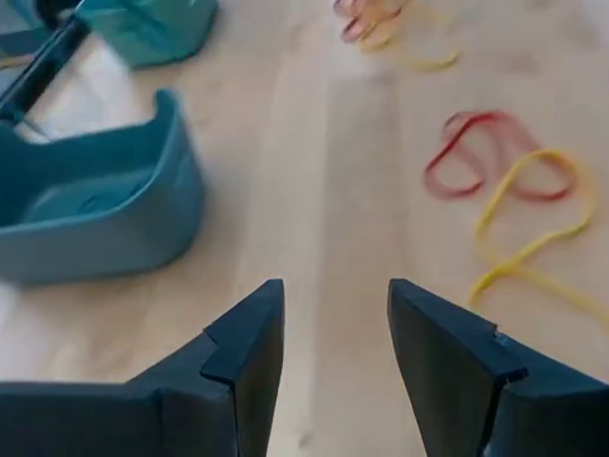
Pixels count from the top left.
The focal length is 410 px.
<question>To centre the teal basket at (152, 31), which direction would be productive to pan, right or left?</question>
<answer>left</answer>
<question>Would the teal basket at (152, 31) be right of centre in a horizontally flipped copy of this image?</question>
<answer>yes</answer>
